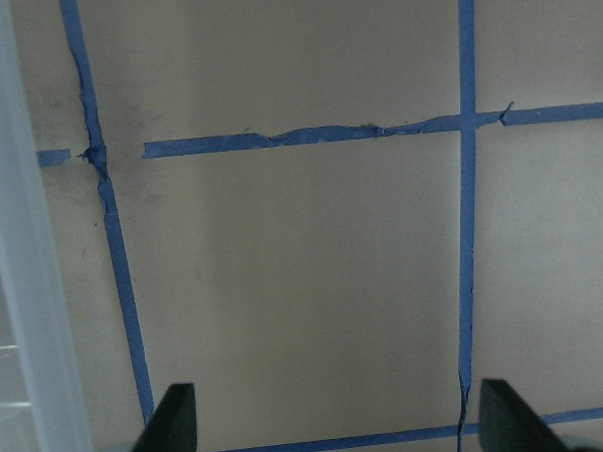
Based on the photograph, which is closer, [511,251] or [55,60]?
[55,60]

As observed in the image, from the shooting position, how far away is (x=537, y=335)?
0.348 m

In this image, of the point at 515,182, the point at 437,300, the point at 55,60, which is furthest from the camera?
the point at 437,300

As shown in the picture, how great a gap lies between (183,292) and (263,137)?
4.80 inches

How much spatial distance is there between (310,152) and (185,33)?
105mm

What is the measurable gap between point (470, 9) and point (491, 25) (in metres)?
0.017

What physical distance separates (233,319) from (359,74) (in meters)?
0.188

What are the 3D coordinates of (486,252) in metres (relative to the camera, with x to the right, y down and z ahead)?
(0.131, 0.019, 0.328)

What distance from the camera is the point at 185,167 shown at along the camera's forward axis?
0.302m

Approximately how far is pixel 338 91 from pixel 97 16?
5.95 inches

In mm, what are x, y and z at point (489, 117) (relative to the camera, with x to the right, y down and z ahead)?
(123, -71, 302)

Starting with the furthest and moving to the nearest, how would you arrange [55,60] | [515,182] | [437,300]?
1. [437,300]
2. [515,182]
3. [55,60]

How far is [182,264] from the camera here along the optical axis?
0.320 metres

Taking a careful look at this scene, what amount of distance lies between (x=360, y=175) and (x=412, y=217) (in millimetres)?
47

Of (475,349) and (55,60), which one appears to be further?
(475,349)

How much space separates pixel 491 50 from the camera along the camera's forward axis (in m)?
0.291

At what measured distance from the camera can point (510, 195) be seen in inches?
12.49

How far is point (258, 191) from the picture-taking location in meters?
0.308

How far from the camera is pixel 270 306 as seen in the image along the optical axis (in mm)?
331

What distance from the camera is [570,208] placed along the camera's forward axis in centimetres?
32.2

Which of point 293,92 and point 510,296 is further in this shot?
point 510,296

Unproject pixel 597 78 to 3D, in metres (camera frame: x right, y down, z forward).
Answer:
(0.193, -0.096, 0.298)

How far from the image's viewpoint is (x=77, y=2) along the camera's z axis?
273mm
